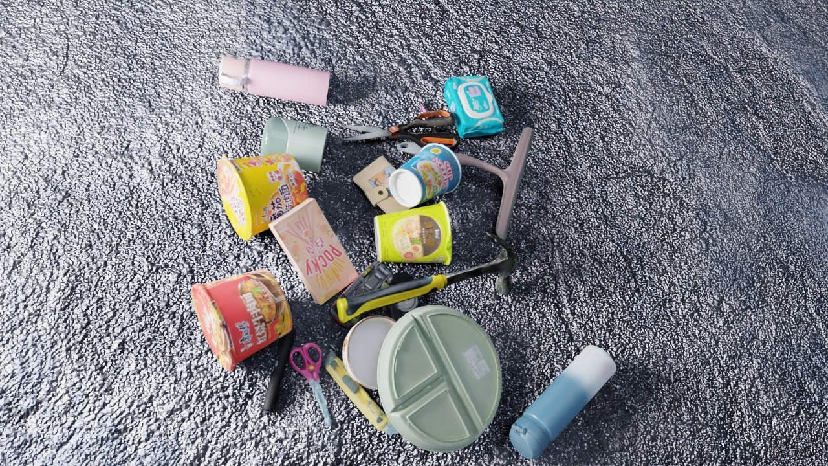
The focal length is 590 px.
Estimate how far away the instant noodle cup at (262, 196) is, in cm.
98.2
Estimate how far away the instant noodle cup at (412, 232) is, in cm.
102.4
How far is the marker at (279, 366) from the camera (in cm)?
92.4
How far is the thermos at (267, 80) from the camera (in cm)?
110.1
